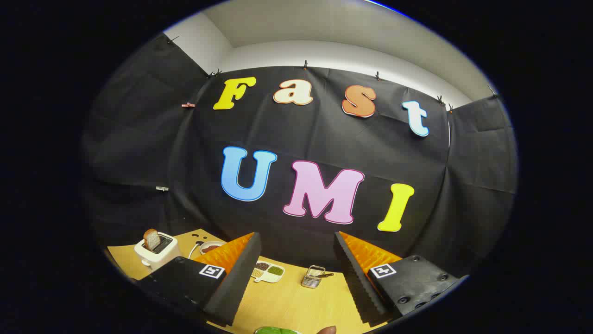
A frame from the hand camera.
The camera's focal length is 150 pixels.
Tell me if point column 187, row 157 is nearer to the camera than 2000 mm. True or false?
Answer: True
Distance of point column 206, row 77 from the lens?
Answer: Approx. 880 mm
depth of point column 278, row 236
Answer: Approx. 725 mm
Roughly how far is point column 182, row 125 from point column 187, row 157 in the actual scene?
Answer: Approx. 309 mm
